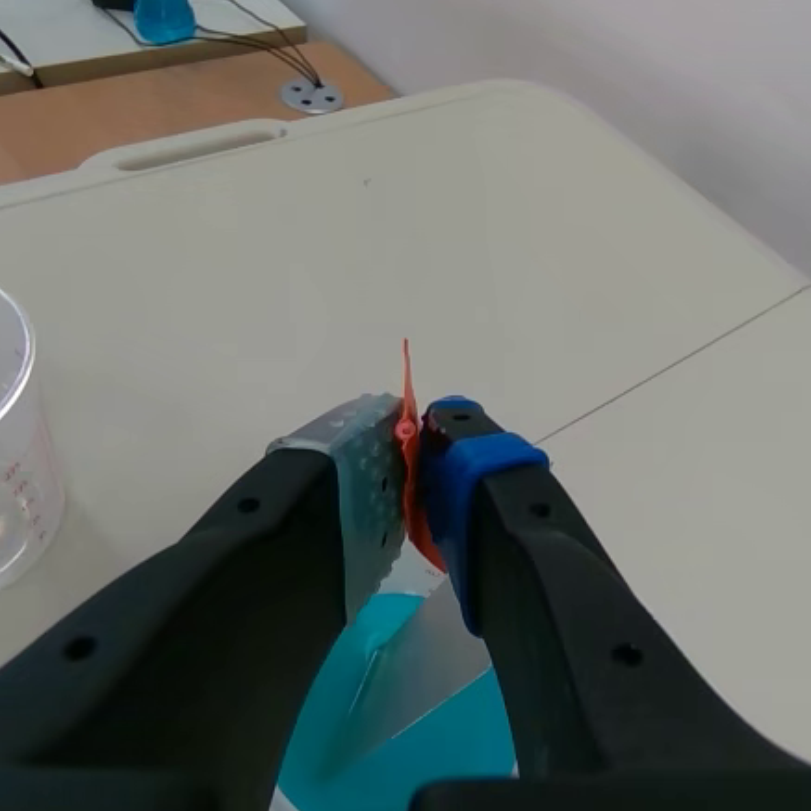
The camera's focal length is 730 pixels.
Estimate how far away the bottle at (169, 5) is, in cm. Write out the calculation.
True size ≈ 6.0 cm
Edges: (136, 5), (190, 5)
Size in pixels = 190 − 136 = 54 px
Distance from the camera = focal length × true size ÷ size in pixels = 730 × 6.0 ÷ 54 = 81.1 cm
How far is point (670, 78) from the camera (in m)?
0.619
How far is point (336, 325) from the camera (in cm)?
35.6
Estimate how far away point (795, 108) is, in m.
0.550
